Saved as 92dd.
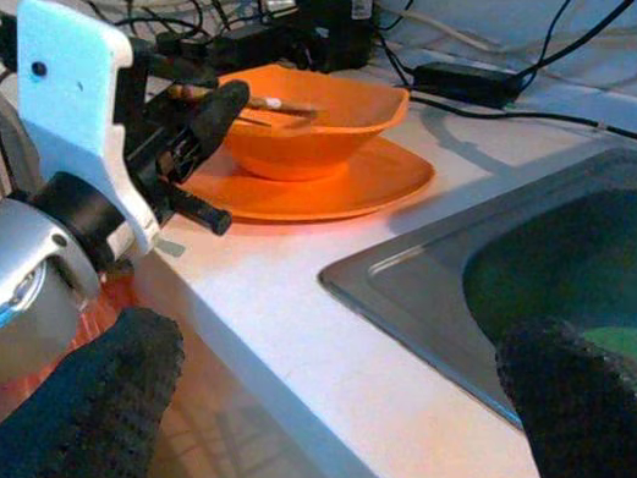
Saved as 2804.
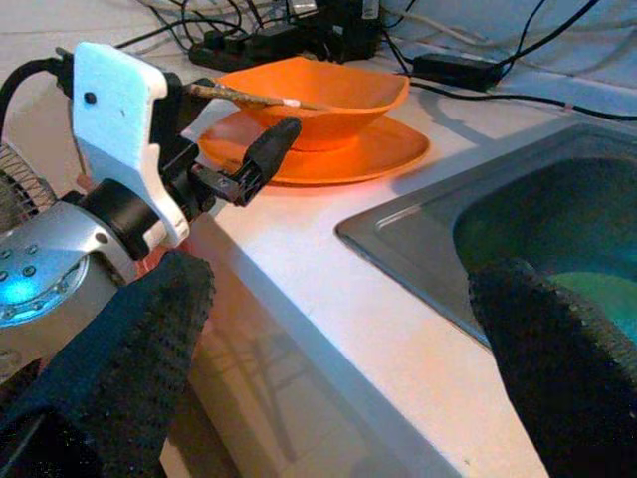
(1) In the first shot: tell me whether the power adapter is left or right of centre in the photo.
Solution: Right.
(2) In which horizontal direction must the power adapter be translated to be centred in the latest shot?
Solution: Left.
